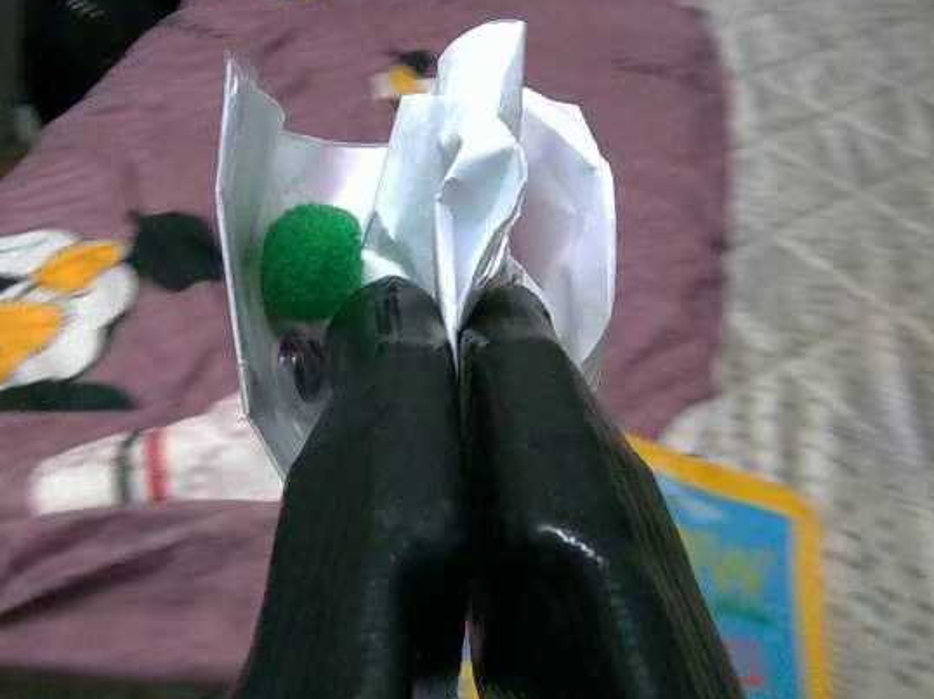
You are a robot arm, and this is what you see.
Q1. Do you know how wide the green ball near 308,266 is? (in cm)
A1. 1.5 cm.

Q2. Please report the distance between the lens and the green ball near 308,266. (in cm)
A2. 10.3 cm.

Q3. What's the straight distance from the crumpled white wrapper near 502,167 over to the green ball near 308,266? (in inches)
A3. 1.3 in.

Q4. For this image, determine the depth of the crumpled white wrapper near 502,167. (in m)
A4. 0.088 m.

